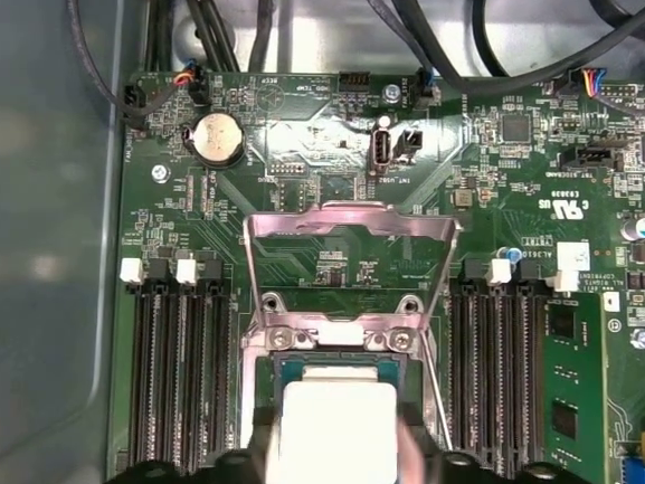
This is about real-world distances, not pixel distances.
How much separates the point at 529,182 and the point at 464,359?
0.251 feet

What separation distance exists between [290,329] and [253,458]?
6.7cm

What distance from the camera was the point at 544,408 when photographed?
166 millimetres

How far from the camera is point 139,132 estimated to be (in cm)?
18.1

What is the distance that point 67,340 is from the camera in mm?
146

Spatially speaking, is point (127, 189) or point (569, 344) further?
point (127, 189)

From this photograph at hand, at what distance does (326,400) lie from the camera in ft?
0.53

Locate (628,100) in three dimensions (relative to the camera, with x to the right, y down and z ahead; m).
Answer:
(0.128, -0.060, 0.187)

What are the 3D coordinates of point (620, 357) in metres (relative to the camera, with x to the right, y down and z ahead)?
(0.119, 0.046, 0.177)

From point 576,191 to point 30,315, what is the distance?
202 mm

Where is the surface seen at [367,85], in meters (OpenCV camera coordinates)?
(0.018, -0.064, 0.183)

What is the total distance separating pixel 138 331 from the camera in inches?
6.71

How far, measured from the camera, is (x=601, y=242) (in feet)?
0.59

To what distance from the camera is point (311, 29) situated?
202 millimetres

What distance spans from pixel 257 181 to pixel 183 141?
0.03 metres

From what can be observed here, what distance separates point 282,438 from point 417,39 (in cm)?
14.7

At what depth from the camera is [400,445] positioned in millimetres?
140

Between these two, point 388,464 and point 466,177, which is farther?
point 466,177

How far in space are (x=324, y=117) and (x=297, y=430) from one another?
0.403ft

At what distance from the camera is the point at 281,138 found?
7.18 inches

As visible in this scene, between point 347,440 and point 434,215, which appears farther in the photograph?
point 434,215
